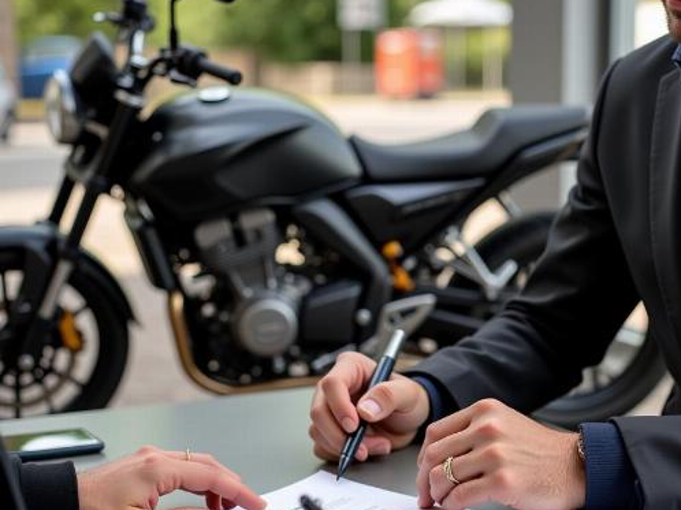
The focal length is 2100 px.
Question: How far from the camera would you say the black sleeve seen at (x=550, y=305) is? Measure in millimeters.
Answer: 1659mm

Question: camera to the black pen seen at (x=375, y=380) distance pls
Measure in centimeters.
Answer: 147.4cm

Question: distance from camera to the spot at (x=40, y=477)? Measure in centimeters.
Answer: 130.4cm

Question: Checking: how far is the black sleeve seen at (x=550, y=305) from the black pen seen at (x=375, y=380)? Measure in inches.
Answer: 9.3in

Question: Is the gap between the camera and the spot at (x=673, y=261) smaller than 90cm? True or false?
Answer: False

